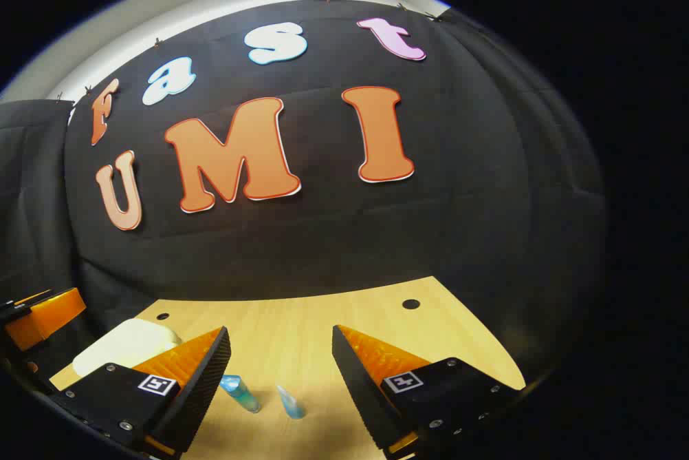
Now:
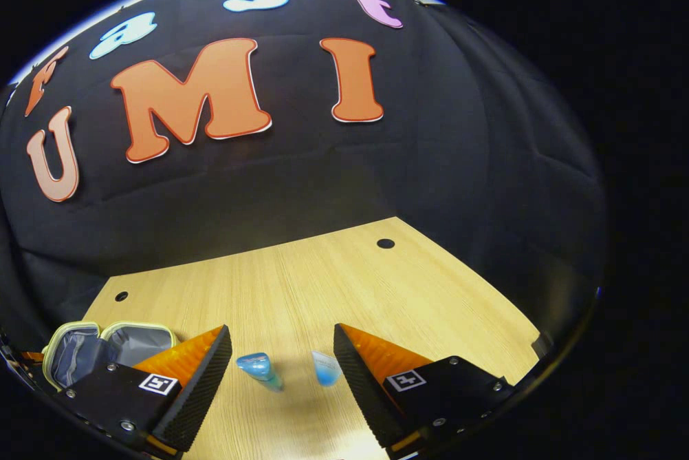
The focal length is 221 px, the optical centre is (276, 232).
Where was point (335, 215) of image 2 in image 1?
[365, 272]
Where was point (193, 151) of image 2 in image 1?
[234, 208]
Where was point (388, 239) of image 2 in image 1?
[415, 300]
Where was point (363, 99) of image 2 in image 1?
[390, 156]
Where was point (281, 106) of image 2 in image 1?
[309, 168]
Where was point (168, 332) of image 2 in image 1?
hidden
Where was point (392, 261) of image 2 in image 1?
[411, 322]
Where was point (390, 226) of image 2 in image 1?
[423, 286]
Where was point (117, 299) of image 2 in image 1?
[158, 317]
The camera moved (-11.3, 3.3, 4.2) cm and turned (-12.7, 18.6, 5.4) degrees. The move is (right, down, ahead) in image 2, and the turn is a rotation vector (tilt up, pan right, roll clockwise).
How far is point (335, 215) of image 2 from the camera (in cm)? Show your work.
Match in image 1: (365, 272)
Lens distortion: too large to triangulate
Estimated depth ~ 62.6 cm
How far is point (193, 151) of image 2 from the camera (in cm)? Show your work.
Match in image 1: (234, 208)
Lens distortion: too large to triangulate
Estimated depth ~ 45.9 cm
